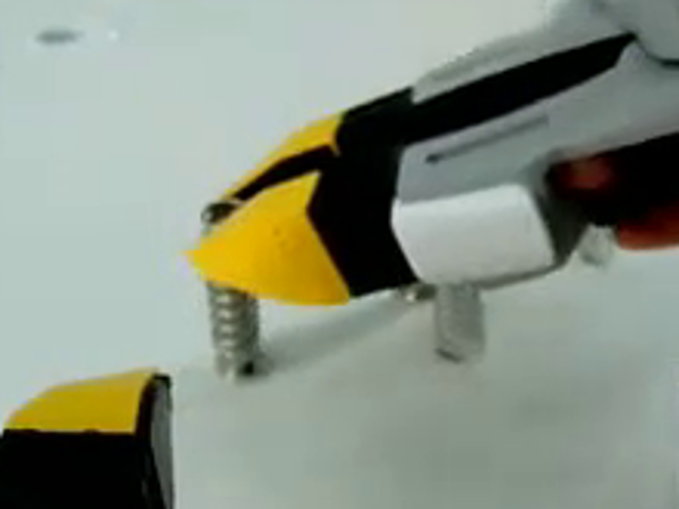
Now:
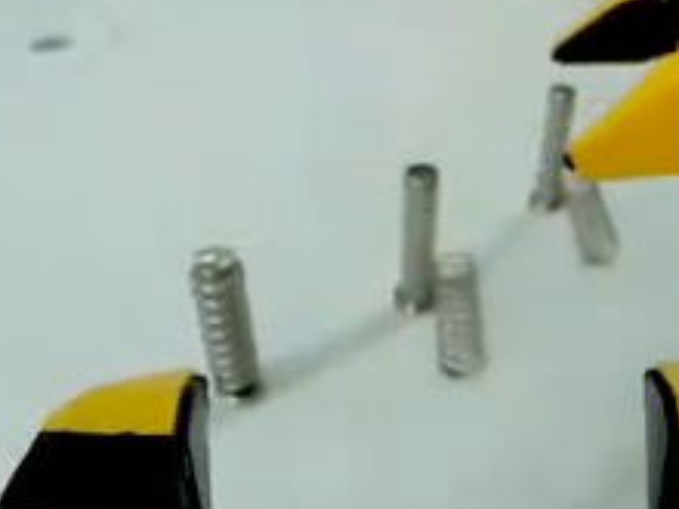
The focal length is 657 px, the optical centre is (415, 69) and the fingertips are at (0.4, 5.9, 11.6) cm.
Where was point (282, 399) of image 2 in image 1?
[281, 377]
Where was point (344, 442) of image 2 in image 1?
[341, 423]
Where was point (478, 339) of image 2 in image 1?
[475, 325]
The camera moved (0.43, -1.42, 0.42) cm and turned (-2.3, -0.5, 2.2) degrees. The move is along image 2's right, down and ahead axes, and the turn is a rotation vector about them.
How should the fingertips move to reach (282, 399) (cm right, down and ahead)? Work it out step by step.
Match in image 1: (281, 377)
Lens distortion: too large to triangulate
Depth: about 18.9 cm
Right of the camera: about -4.3 cm
Down from the camera: about 10.6 cm
From the fingertips = (right, down, depth) - fingertips = (-4.3, 10.6, 18.9) - (0.4, 5.9, 11.6) = (-4.7, 4.7, 7.3) cm
Between the fingers? no
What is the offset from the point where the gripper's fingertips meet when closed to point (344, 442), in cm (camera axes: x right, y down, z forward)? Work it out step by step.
Match in image 1: (341, 423)
Lens distortion: too large to triangulate
Depth: about 17.5 cm
Right of the camera: about -2.2 cm
Down from the camera: about 11.3 cm
From the fingertips = (right, down, depth) - fingertips = (-2.2, 11.3, 17.5) - (0.4, 5.9, 11.6) = (-2.6, 5.4, 5.9) cm
Between the fingers? no
